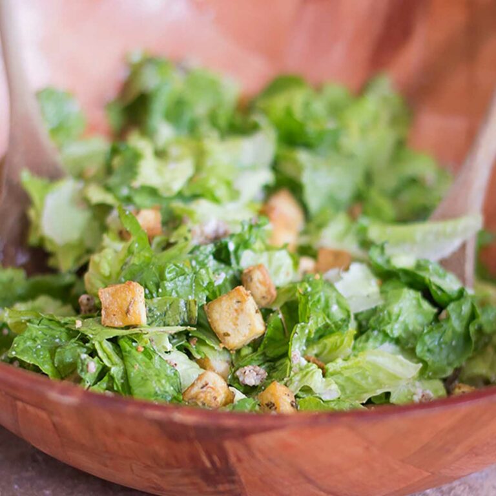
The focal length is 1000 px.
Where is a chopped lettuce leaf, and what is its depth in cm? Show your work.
Pixel: (425, 237)
Endpoints: (371, 239), (476, 232)
Size in the image = sqrt((476 - 371)**2 + (239 - 232)**2) = 105 px
Physical size ~ 4.3 cm
Distance = focal length * physical size / size in the image = 1000 * 4.3 / 105 = 41.0 cm
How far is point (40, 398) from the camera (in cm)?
27.4
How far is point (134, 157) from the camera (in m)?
0.41
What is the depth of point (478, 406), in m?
0.27
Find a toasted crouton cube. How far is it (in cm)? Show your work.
Pixel: (235, 318)
Endpoints: (223, 294), (247, 343)
Size in the image = sqrt((247 - 223)**2 + (343 - 294)**2) = 55 px
Physical size ~ 1.7 cm
Distance = focal length * physical size / size in the image = 1000 * 1.7 / 55 = 30.9 cm
